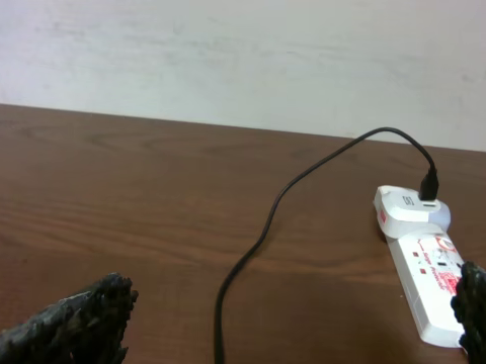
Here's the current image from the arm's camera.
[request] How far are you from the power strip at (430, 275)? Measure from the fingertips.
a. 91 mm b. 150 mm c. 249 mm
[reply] c
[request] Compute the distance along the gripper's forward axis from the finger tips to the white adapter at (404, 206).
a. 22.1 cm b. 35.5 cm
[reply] a
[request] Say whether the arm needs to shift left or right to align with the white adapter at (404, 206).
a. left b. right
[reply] b
